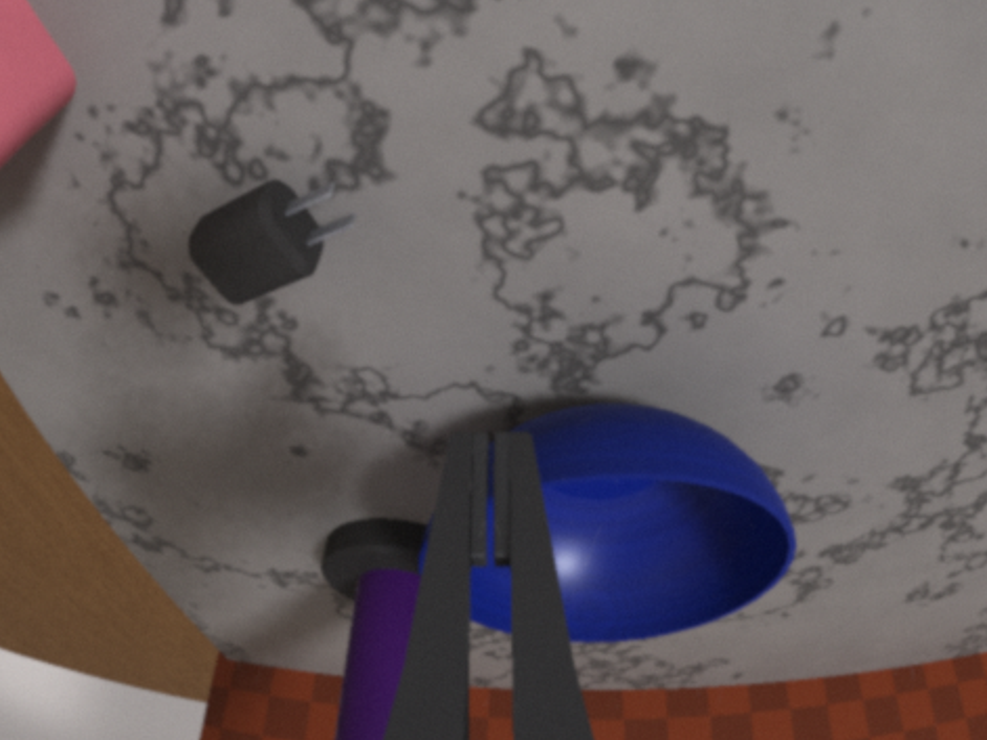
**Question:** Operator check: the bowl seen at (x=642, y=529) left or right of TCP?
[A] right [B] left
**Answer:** A

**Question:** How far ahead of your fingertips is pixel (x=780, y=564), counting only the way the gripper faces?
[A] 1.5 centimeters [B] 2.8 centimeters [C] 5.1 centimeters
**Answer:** C

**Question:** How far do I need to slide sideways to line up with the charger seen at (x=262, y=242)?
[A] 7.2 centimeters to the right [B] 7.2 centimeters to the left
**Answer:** B

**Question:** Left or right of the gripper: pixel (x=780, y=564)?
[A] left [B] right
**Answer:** B

